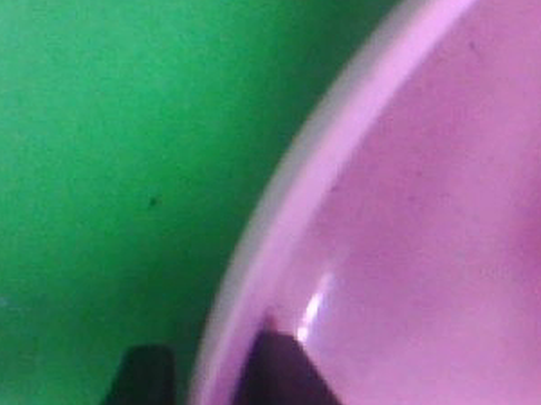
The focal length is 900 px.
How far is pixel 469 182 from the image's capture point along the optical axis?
0.405ft

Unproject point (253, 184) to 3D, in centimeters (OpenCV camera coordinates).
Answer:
(-0.2, -0.2, 12.3)

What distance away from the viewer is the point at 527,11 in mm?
116

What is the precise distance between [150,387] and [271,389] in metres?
0.014

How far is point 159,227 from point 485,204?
0.146 ft

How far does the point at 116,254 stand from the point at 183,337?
16mm

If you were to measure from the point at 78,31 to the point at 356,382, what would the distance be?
2.39 inches

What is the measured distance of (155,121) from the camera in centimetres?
11.8

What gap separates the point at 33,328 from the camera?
0.404ft

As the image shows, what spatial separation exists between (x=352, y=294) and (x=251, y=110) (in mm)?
28

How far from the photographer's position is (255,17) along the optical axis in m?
0.116

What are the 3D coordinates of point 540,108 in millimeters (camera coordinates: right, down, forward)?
(35, -12, 123)

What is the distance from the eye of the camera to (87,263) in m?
0.122

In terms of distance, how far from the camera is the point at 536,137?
12.5 cm

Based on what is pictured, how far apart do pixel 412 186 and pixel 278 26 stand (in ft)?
0.090

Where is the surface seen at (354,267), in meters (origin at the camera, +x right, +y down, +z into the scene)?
(0.011, 0.009, 0.122)

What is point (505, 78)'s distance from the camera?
11.9cm

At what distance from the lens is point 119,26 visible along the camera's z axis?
0.371 feet
